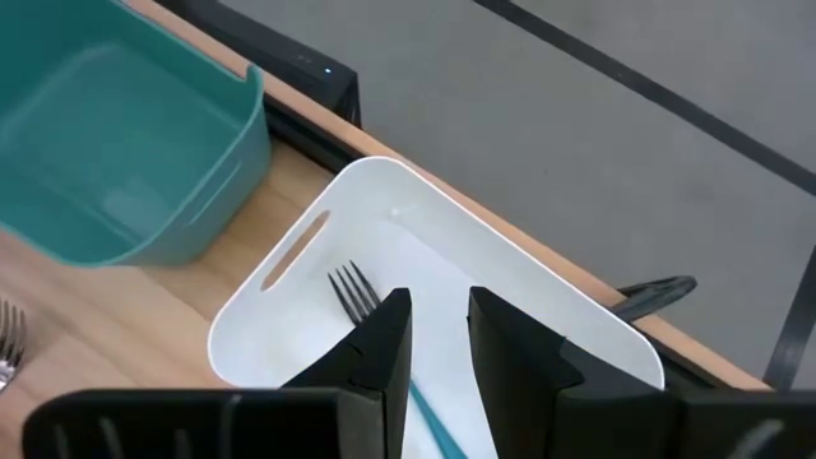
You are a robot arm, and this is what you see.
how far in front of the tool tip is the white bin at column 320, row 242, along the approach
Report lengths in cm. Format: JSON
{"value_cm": 13.4}
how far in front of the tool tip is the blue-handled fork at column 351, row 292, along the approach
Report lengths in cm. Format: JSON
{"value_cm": 14.5}
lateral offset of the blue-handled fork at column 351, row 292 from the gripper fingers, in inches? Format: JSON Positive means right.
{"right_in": -1.8}
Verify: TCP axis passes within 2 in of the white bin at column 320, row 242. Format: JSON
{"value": false}
